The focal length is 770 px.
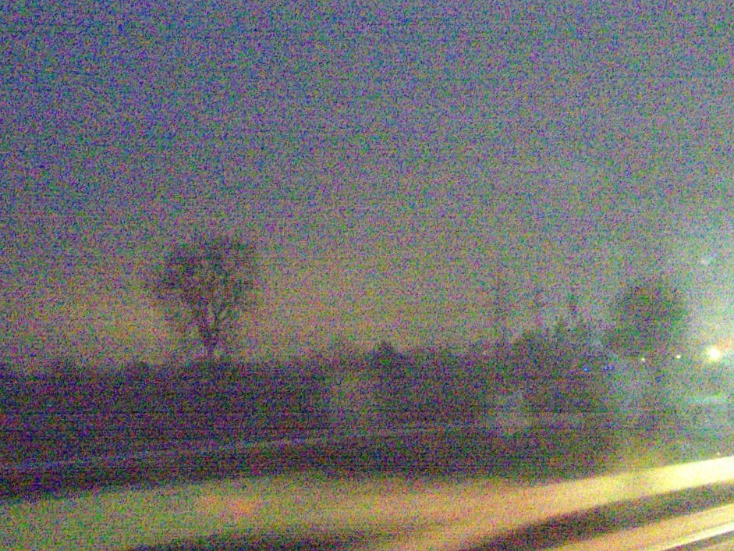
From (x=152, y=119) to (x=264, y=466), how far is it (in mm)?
6962

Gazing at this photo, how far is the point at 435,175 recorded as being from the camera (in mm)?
2551

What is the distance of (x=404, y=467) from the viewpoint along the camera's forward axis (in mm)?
8842

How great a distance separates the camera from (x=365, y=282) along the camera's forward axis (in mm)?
2034

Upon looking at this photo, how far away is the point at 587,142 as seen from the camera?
2.52 metres

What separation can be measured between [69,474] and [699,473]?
812 centimetres

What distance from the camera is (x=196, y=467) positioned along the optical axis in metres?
7.87

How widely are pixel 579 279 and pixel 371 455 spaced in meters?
7.00

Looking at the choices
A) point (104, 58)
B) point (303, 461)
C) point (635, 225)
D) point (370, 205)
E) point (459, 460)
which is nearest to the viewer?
point (104, 58)

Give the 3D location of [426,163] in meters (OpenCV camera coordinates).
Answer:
(0.18, -0.32, 2.36)

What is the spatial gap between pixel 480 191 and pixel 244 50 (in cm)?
111

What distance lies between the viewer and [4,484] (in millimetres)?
6841

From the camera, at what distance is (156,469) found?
25.5 feet

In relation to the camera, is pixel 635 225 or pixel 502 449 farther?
pixel 502 449

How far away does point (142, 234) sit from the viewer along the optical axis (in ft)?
4.87

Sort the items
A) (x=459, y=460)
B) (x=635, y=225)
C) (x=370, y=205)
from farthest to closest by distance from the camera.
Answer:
(x=459, y=460), (x=635, y=225), (x=370, y=205)

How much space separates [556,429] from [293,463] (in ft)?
15.6

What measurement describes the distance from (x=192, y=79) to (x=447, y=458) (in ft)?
27.7

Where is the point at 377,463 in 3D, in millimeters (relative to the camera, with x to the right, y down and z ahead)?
(136, 2077, 8767)

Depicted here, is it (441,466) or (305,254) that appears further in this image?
(441,466)

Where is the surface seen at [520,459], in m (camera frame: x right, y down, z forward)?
(2.01, 2.30, 9.84)

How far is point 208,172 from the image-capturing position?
1733mm

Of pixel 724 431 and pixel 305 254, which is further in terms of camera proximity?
pixel 724 431
